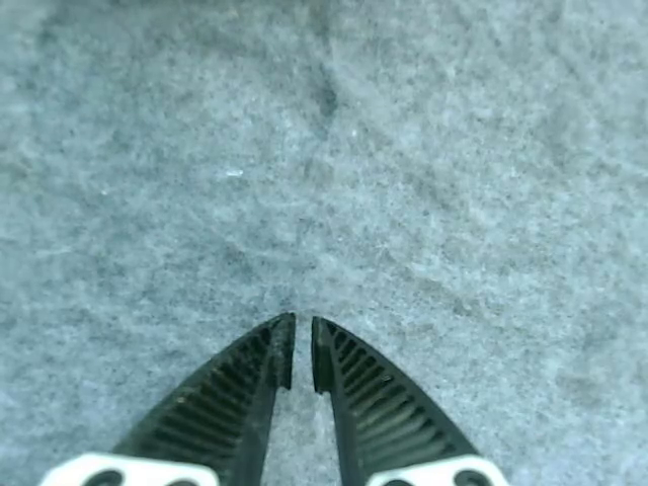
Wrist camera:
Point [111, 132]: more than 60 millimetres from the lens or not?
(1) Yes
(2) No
1
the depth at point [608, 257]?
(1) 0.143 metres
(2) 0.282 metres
1
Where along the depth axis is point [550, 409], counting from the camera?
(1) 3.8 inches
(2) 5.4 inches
2
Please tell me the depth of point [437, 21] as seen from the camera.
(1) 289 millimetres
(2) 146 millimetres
2
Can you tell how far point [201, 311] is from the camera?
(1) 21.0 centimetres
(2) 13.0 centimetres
2
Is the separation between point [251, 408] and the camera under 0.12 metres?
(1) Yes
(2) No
1
